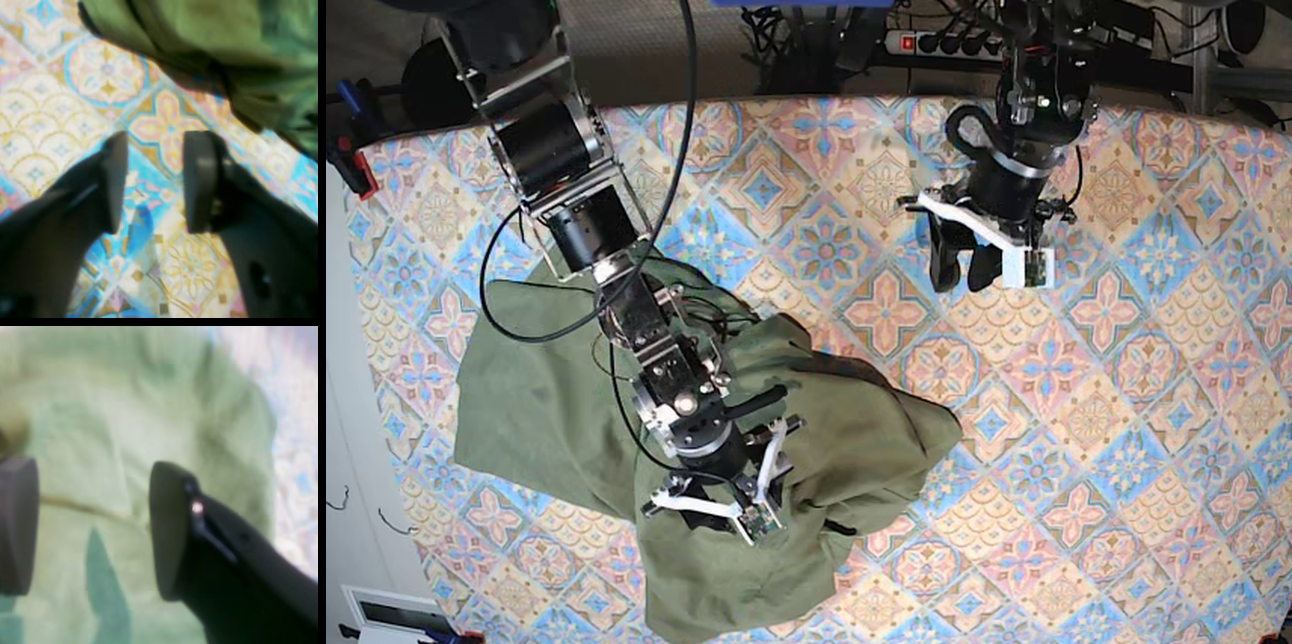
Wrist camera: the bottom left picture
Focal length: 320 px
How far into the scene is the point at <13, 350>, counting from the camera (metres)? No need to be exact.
Approximately 0.22 m.
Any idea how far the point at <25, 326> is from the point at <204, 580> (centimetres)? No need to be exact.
Just about 24 cm.
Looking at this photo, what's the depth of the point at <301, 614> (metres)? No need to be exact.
Around 0.06 m.
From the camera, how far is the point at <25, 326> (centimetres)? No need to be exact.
I'd say 24 cm.
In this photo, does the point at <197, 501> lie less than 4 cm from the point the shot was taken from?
no
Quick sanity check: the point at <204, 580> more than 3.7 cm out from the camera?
yes
